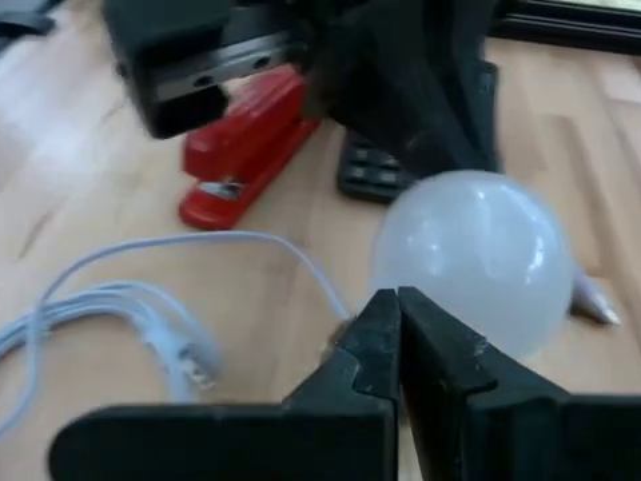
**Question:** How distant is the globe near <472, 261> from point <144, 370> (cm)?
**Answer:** approximately 19.2 cm

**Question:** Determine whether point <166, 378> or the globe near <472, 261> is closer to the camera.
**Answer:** the globe near <472, 261>

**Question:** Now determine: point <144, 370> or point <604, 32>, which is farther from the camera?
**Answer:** point <604, 32>

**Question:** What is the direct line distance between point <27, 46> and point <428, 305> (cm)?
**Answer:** approximately 50.3 cm

